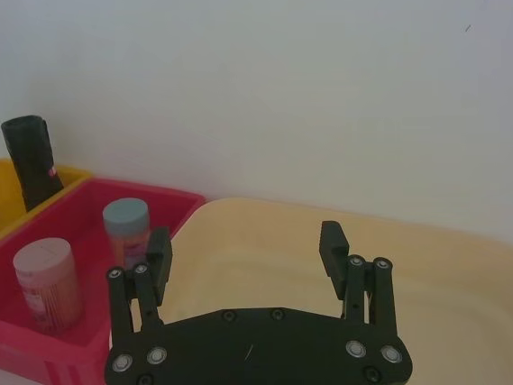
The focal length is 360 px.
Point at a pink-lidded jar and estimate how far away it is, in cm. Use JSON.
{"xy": [44, 265], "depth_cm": 31.6}
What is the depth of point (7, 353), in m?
0.288
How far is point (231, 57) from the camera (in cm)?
38.0
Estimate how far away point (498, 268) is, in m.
0.355
